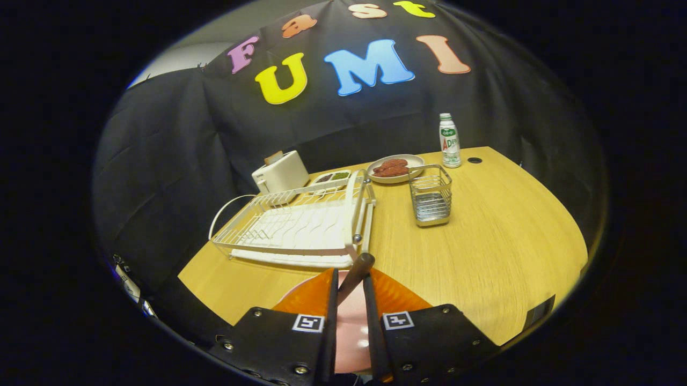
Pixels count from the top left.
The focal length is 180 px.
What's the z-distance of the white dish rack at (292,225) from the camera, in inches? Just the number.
17.5
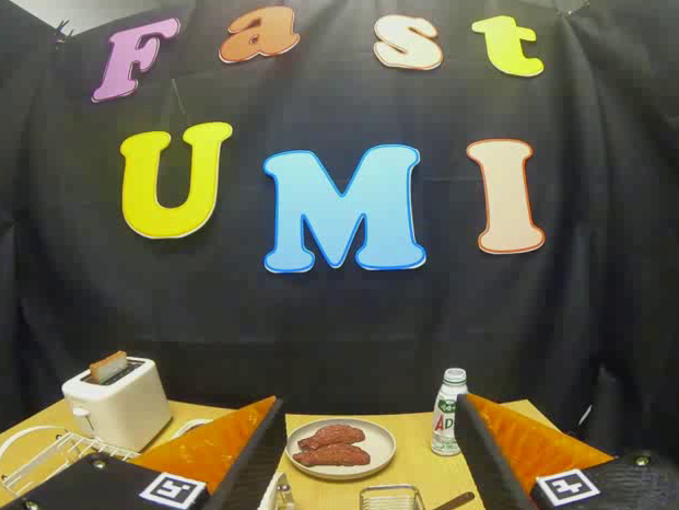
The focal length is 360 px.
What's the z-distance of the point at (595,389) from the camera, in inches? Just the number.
27.5
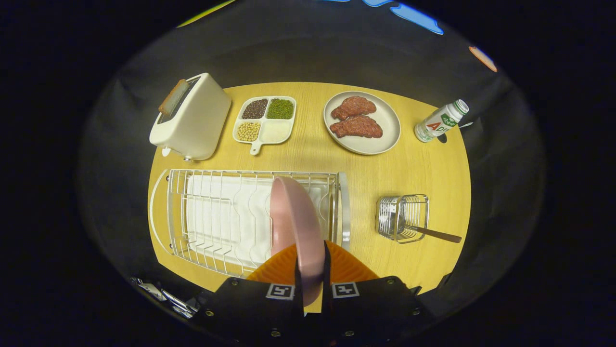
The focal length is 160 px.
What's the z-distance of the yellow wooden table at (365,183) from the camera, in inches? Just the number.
13.2
